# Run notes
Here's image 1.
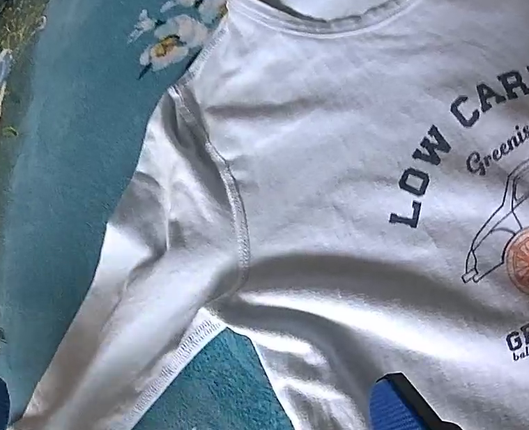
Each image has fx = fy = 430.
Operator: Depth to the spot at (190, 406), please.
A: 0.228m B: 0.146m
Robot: A
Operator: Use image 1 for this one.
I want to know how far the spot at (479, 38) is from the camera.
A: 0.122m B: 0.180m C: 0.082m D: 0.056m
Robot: B
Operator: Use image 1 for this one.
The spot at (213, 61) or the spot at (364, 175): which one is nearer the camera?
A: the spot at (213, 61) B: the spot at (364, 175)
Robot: B
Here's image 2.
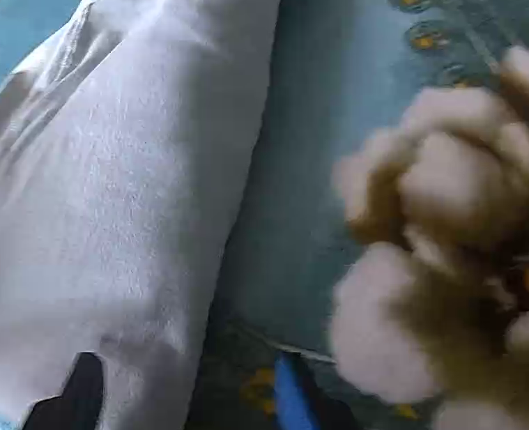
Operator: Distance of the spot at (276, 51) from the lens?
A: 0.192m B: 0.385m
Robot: A
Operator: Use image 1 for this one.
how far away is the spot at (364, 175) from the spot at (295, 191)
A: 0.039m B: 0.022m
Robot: A
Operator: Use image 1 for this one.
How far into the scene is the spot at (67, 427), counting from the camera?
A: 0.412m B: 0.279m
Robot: B
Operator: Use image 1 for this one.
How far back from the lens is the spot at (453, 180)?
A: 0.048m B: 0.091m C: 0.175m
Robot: C
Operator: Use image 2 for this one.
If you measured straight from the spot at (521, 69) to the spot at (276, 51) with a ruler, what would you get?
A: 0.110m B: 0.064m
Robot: A
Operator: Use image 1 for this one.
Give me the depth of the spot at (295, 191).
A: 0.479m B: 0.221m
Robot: B
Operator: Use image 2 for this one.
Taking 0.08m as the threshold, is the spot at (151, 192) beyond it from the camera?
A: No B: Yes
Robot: B
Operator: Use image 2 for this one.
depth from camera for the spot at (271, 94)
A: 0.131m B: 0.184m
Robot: B
